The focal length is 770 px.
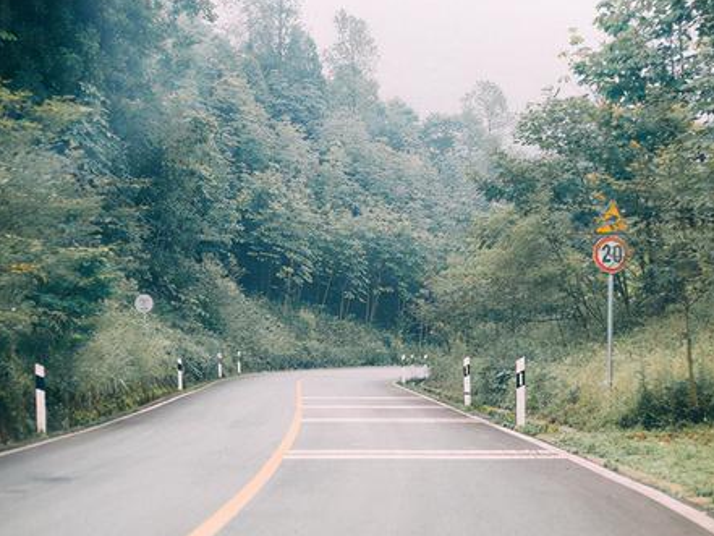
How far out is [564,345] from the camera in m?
19.1

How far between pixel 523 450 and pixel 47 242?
9.05 meters

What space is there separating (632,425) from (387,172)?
220 ft

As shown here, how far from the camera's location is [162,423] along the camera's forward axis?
13772 mm

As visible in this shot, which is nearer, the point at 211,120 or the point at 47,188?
the point at 47,188

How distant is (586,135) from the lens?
2009cm

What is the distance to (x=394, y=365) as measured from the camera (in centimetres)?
5984

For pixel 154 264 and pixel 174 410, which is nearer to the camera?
pixel 174 410

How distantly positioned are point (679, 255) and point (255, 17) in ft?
238

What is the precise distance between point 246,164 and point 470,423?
4771 cm

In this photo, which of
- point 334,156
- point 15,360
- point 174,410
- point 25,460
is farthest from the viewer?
point 334,156

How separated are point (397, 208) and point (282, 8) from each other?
76.3 ft

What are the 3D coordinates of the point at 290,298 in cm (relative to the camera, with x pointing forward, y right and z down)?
(5911, -508, 235)

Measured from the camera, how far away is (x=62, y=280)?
14.3m

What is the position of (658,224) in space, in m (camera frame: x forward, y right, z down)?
(16.28, 6.49, -0.94)

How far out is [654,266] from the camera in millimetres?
17445

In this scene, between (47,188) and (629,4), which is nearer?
(47,188)

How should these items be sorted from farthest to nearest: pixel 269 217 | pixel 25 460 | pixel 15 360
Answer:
pixel 269 217 → pixel 15 360 → pixel 25 460

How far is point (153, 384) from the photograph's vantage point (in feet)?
71.7

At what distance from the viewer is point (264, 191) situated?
55506 millimetres

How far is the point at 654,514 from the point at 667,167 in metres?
7.75

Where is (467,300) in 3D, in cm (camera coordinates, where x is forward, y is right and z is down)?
(2222, 321, 94)

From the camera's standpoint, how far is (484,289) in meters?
21.4
